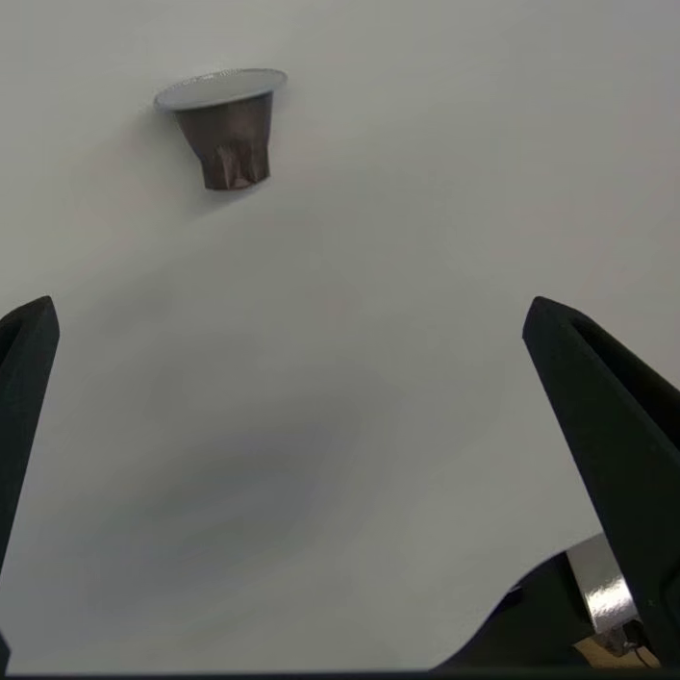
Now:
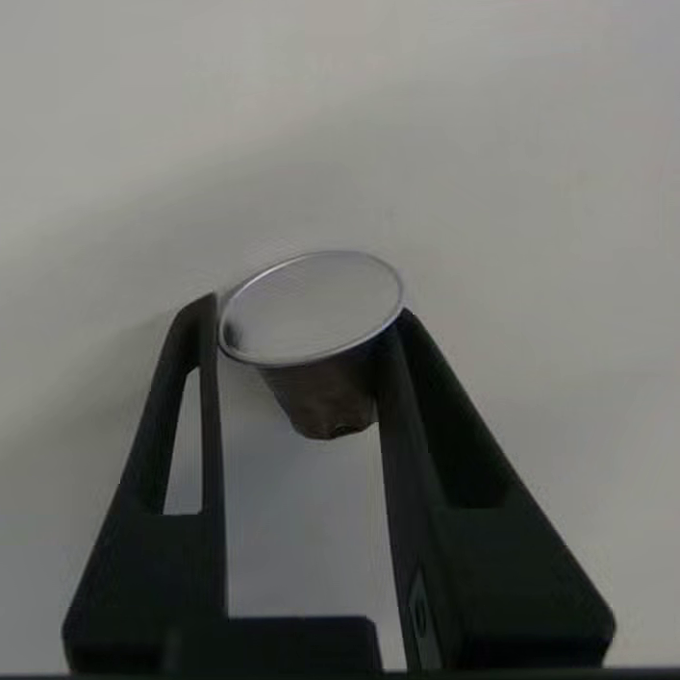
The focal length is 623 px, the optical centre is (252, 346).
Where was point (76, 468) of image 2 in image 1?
[51, 243]
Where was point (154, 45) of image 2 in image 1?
out of view
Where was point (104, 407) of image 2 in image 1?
[70, 191]
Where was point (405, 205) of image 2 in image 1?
[285, 24]
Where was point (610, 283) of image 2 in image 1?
[441, 82]
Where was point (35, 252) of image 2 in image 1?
[12, 67]
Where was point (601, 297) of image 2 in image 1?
[436, 93]
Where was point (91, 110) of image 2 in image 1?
out of view
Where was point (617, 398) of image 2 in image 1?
[456, 174]
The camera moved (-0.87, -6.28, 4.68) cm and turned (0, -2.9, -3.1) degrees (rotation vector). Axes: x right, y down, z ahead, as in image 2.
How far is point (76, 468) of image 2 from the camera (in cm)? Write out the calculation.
Same point in image 1: (51, 243)
Lens distortion: small
With the camera's turn undone = (51, 243) rotated by (0, 2.9, 3.1) degrees = (91, 235)
Parallax in y = 235 − 468 = -233 px
Pixels from centre = 235 − 346 = -111 px
Depth = (focal length × move down − pixels from centre × move ahead) ÷ parallax = (623 × (-6.28) − (-111) × 4.68) ÷ (-233) = (-3912.44 − (-519.48)) ÷ (-233) = -3392.96 ÷ (-233) = 14.6 cm
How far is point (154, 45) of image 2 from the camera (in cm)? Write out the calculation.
Same point in image 1: out of view, so can't triangulate
Depth by eye ≈ 12.2 cm
